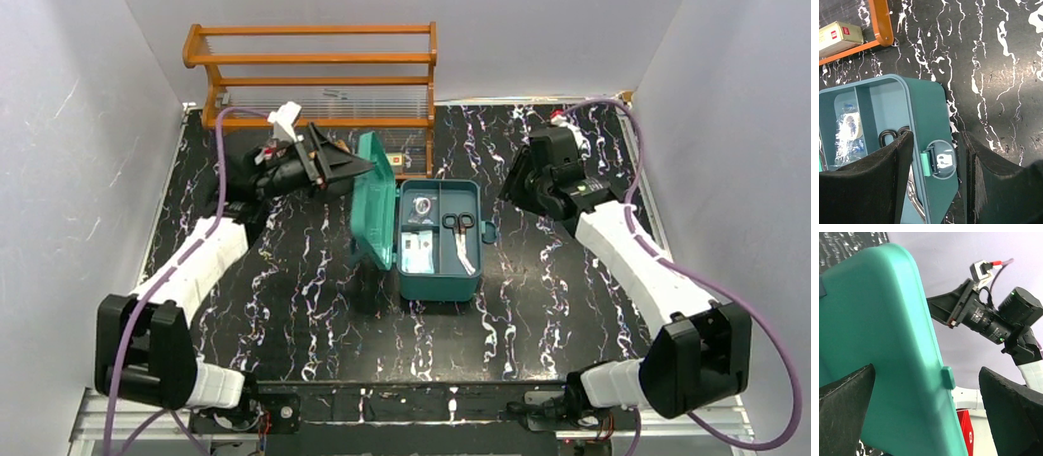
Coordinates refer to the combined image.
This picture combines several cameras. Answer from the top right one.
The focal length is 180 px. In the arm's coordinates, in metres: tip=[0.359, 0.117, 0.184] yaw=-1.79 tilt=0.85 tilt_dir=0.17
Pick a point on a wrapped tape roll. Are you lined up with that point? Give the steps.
Wrapped tape roll: pixel (848, 126)
Spot straight below the gripper: (978, 114)
Offset right in the image ≈ -0.161 m
Offset up in the image ≈ -0.013 m
Image right, in the arm's axes = (cos(yaw), sin(yaw)) = (cos(-1.79), sin(-1.79)) = (-0.217, -0.976)
Image up, in the arm's axes = (-sin(yaw), cos(yaw)) = (0.976, -0.217)
Move = offset right × image right + offset up × image up = -0.161 × (-0.217, -0.976) + (-0.013) × (0.976, -0.217) = (0.022, 0.160) m
Goal = tip + move = (0.359, 0.117) + (0.022, 0.160) = (0.381, 0.277) m
Length of the move = √(0.022² + 0.160²) = 0.162 m
Lined up (within 0.02 m)? 0.162 ≥ 0.02, so no
